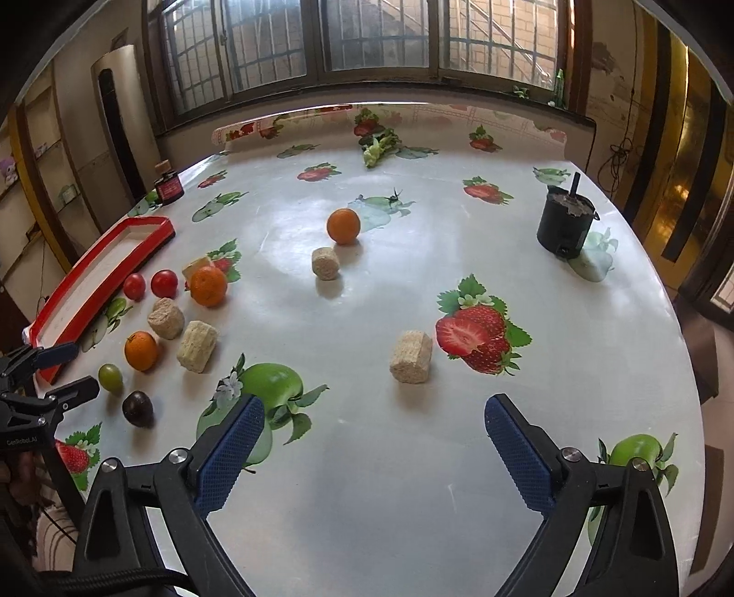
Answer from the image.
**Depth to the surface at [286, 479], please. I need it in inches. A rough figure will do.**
6 inches

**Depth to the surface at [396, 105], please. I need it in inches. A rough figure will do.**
20 inches

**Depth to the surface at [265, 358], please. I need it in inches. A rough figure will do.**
8 inches

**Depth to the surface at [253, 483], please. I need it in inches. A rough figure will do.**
6 inches

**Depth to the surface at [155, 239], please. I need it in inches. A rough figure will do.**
12 inches

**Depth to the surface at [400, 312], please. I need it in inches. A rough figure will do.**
9 inches

